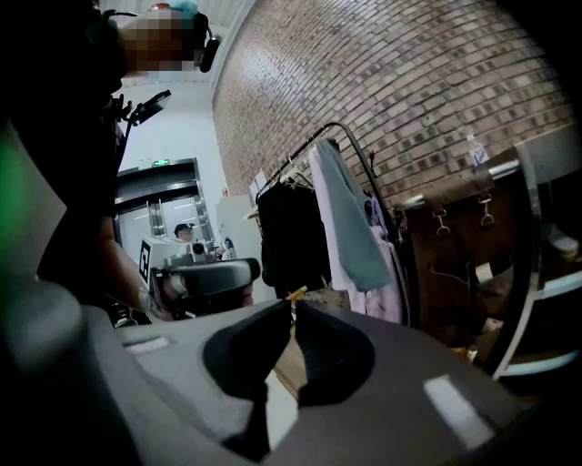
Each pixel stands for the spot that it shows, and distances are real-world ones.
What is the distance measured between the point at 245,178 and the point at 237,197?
0.32 metres

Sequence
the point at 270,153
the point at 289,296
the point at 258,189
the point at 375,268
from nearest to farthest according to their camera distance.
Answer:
the point at 375,268 < the point at 289,296 < the point at 270,153 < the point at 258,189

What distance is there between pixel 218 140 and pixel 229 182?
3.874 ft

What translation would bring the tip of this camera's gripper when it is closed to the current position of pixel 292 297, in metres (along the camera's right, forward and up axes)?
(0.004, 0.517, -0.256)

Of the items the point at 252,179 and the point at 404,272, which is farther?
the point at 252,179

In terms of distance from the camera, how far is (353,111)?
2.013ft

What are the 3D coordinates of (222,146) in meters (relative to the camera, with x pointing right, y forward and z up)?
(-1.469, 2.407, 1.800)

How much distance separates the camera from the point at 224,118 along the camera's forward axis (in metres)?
2.08

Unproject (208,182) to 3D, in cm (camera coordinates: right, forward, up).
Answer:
(-169.6, 243.3, 101.0)

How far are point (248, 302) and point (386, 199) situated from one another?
2.583 ft

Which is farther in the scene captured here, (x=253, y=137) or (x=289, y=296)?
(x=253, y=137)

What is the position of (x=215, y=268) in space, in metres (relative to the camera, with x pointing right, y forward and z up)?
(-0.076, 0.121, -0.035)

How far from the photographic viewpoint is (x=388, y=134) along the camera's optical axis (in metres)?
0.53

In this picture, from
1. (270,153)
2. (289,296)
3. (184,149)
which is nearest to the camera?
(289,296)

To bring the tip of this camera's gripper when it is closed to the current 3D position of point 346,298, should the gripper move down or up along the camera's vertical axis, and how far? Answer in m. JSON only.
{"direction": "down", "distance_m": 0.471}

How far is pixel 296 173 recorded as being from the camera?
2.624ft

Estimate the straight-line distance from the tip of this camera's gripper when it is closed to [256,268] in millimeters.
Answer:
46

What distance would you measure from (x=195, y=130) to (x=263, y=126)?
2.52 meters

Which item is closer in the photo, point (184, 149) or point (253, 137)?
point (253, 137)

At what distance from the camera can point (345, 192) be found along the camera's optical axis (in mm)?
377

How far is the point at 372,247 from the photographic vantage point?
0.34 meters

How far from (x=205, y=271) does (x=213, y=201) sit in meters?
2.83

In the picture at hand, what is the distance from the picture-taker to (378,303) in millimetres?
433

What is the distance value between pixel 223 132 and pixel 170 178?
140.4 cm

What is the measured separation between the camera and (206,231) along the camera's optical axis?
2418 millimetres

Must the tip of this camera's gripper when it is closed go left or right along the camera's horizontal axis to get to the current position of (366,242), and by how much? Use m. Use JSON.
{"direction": "right", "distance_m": 0.211}

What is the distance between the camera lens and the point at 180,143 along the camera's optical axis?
85.42 inches
